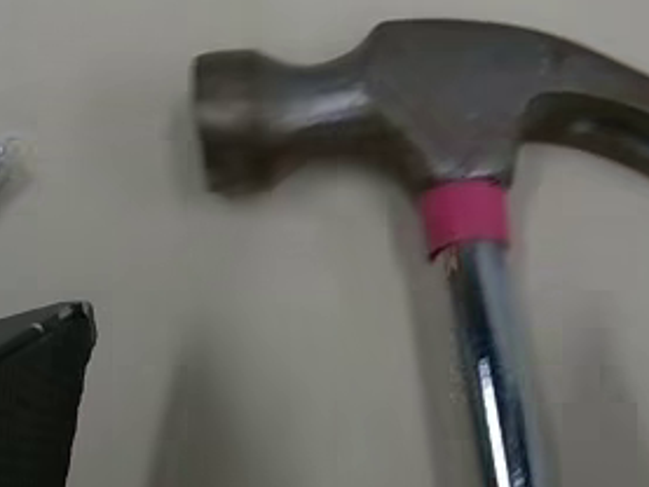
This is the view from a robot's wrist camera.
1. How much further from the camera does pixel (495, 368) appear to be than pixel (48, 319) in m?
0.03 m
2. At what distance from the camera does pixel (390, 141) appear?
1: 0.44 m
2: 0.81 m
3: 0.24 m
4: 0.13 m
4
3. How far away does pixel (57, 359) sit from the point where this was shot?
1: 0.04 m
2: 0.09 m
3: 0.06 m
2
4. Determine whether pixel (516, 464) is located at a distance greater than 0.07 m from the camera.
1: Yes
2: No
1
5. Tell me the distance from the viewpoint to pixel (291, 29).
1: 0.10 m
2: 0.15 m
2
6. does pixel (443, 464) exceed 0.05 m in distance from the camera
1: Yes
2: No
1
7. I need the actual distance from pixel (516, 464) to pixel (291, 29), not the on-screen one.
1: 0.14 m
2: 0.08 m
2
